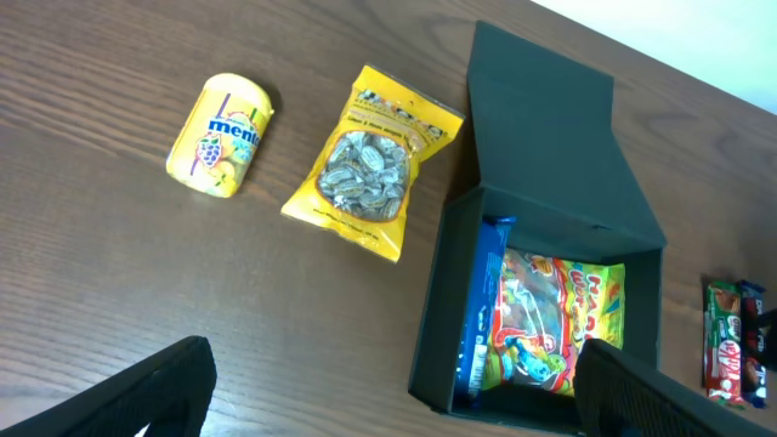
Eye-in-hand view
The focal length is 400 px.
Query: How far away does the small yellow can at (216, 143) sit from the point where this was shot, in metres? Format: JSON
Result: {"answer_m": 0.300}
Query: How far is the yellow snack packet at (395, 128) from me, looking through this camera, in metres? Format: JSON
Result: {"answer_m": 0.365}
